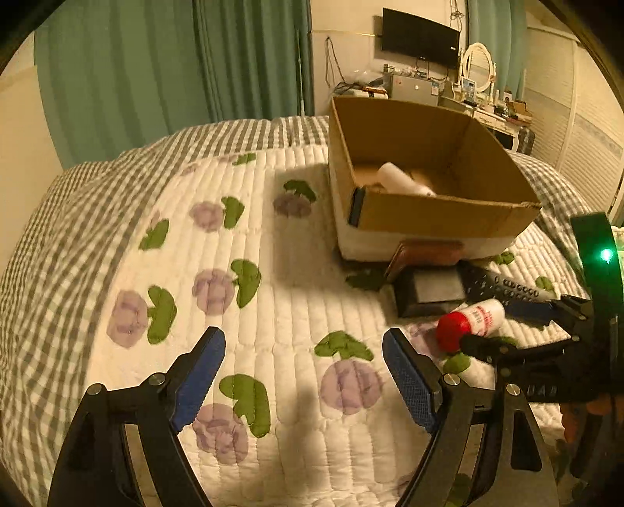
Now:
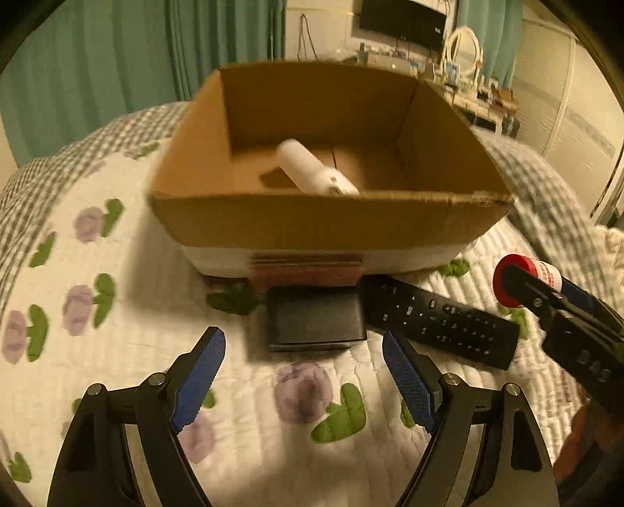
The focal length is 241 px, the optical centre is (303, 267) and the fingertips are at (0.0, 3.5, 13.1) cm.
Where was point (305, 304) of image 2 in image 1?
[430, 277]
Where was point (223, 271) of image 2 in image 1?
[369, 254]
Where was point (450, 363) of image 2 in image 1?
[512, 321]
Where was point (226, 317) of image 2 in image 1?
[364, 293]
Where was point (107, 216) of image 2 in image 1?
[226, 210]
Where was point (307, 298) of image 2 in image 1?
[431, 272]
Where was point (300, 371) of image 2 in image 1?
[424, 329]
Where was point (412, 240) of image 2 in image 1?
[486, 232]
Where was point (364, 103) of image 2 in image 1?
[431, 134]
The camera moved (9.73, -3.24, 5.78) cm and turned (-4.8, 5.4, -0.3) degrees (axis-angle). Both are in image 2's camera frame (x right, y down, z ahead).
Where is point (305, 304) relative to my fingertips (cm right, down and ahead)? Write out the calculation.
Match in image 1: (430, 277)
Lens distortion: too large to triangulate
Depth by eye ~ 15.4 cm
Right of the camera = (x - centre x) * depth / focal length = (305 - 303) * 15.4 / 241 = 0.1 cm
Down from the camera = (y - centre y) * depth / focal length = (304 - 267) * 15.4 / 241 = 2.4 cm
Offset = (right, down, depth) - fingertips = (0.1, 2.4, 15.4) - (0.0, 3.5, 13.1) = (0.1, -1.1, 2.3) cm
Between the fingers? no
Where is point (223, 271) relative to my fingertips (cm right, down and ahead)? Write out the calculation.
Match in image 1: (369, 254)
Lens distortion: small
With the camera's turn undone = (369, 254) rotated by (4.8, -5.4, 0.3) degrees = (346, 234)
Parallax in x = 346 - 223 = 123 px
Pixels from centre = 346 - 303 = 43 px
Depth = (focal length * move right - pixels from centre * move ahead) / parallax = (241 * 9.73 - 43 * 5.78) / 123 = (2344.93 - 248.54) / 123 = 2096.39 / 123 = 17.0 cm
Right of the camera ~ -5.8 cm
Down from the camera ~ 0.3 cm
Offset = (right, down, depth) - fingertips = (-5.8, 0.3, 17.0) - (0.0, 3.5, 13.1) = (-5.8, -3.2, 3.9) cm
Between the fingers? no
